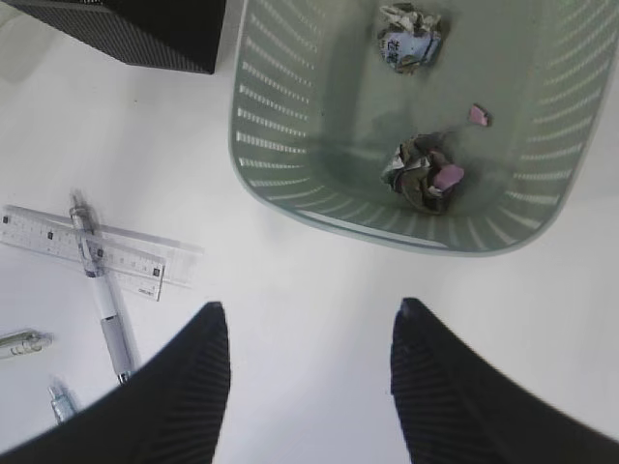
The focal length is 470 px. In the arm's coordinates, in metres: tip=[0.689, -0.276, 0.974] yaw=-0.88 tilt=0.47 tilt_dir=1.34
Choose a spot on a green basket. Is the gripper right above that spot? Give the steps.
Green basket: at (323, 111)
Where the gripper would land: (385, 238)
Error right in the picture: about -0.039 m
Error up in the picture: about 0.079 m
Picture right, in the arm's axes = (cos(yaw), sin(yaw)) = (cos(-0.88), sin(-0.88)) = (0.637, -0.771)
Picture up, in the arm's axes = (-sin(yaw), cos(yaw)) = (0.771, 0.637)
Move = error right * picture right + error up * picture up = -0.039 * (0.637, -0.771) + 0.079 * (0.771, 0.637) = (0.036, 0.080) m
Goal = tip + move = (0.689, -0.276) + (0.036, 0.080) = (0.725, -0.196) m
Length of the move = sqrt(0.036^2 + 0.080^2) = 0.088 m
Lined up (within 0.02 m)? 0.088 >= 0.02, so no
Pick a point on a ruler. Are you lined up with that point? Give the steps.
Ruler: at (138, 271)
Where the gripper would land: (385, 238)
Error right in the picture: about -0.174 m
Error up in the picture: about -0.029 m
Picture right, in the arm's axes = (cos(yaw), sin(yaw)) = (cos(-0.88), sin(-0.88)) = (0.637, -0.771)
Picture up, in the arm's axes = (-sin(yaw), cos(yaw)) = (0.771, 0.637)
Move = error right * picture right + error up * picture up = -0.174 * (0.637, -0.771) + (-0.029) * (0.771, 0.637) = (-0.133, 0.116) m
Goal = tip + move = (0.689, -0.276) + (-0.133, 0.116) = (0.556, -0.160) m
Length of the move = sqrt((-0.133)^2 + 0.116^2) = 0.176 m
Lined up (within 0.02 m)? 0.176 >= 0.02, so no
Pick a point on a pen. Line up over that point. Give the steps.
Pen: at (91, 256)
Where the gripper would land: (385, 238)
Error right in the picture: about -0.209 m
Error up in the picture: about -0.018 m
Picture right, in the arm's axes = (cos(yaw), sin(yaw)) = (cos(-0.88), sin(-0.88)) = (0.637, -0.771)
Picture up, in the arm's axes = (-sin(yaw), cos(yaw)) = (0.771, 0.637)
Move = error right * picture right + error up * picture up = -0.209 * (0.637, -0.771) + (-0.018) * (0.771, 0.637) = (-0.147, 0.150) m
Goal = tip + move = (0.689, -0.276) + (-0.147, 0.150) = (0.542, -0.126) m
Length of the move = sqrt((-0.147)^2 + 0.150^2) = 0.210 m
Already lined up (within 0.02 m)? 0.210 >= 0.02, so no
